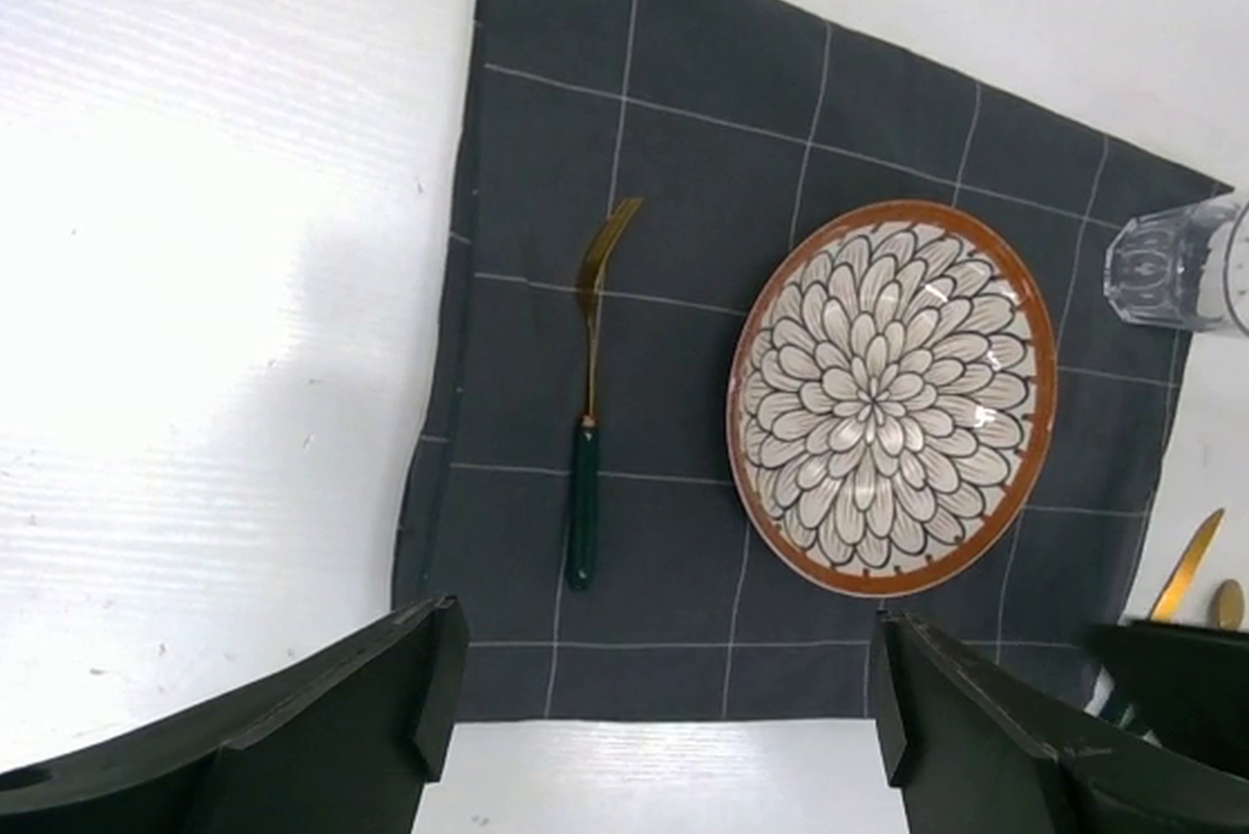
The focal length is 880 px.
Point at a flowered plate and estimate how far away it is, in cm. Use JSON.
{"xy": [892, 370], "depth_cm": 48.6}
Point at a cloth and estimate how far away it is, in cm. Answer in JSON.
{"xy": [758, 119], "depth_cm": 42.8}
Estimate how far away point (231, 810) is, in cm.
8.3
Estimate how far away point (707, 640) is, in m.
0.48
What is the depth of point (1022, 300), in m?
0.48
